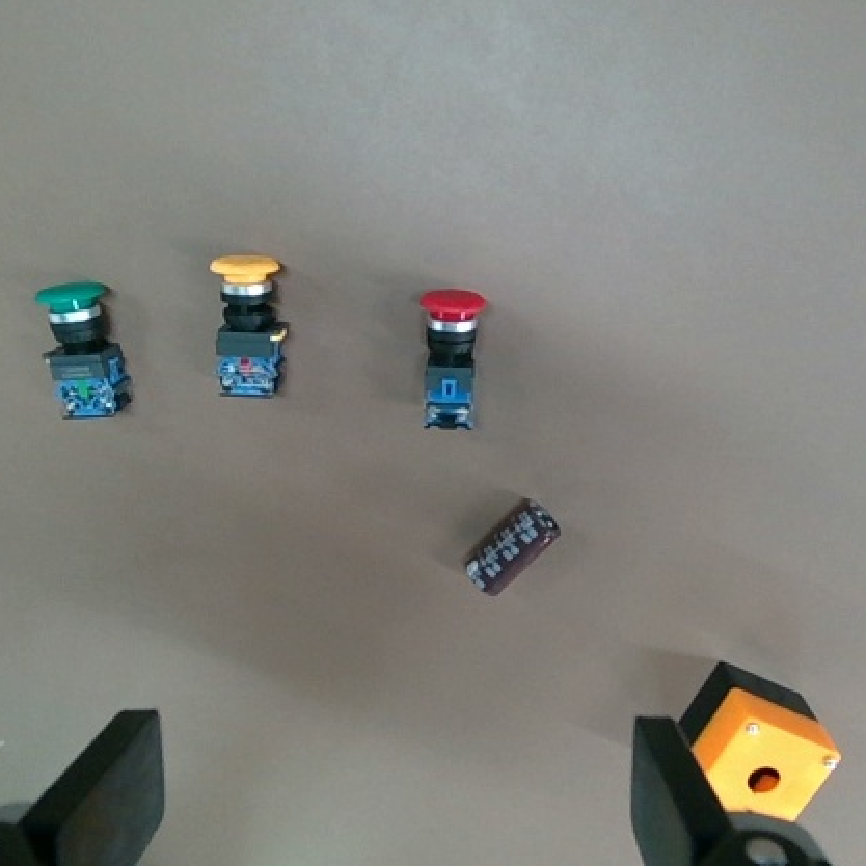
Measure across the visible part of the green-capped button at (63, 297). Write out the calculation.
Physical size ~ 3.7 cm
Opposite edges: (36, 300), (104, 294)
Size in the image = sqrt((104 - 36)**2 + (300 - 294)**2) = 68 px
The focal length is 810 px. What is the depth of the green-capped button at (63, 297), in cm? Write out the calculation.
Distance from the camera = focal length * physical size / size in the image = 810 * 3.7 / 68 = 44.1 cm
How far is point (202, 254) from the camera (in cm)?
48.0
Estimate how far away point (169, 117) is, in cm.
45.5
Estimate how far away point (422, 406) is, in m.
0.508
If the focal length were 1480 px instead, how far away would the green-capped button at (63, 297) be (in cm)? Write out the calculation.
Distance from the camera = focal length * physical size / size in the image = 1480 * 3.7 / 68 = 80.5 cm
